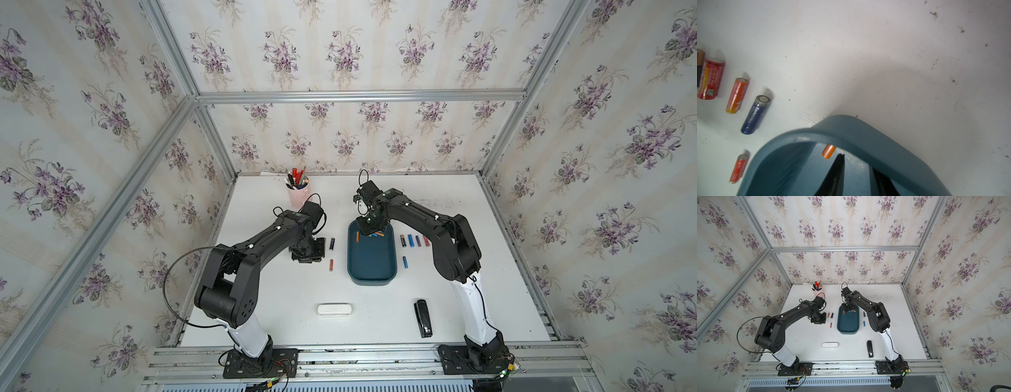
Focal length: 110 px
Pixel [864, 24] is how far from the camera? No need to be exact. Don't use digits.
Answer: ten centimetres
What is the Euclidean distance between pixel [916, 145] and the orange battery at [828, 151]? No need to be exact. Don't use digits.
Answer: nine centimetres
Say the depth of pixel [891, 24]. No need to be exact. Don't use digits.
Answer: ten centimetres
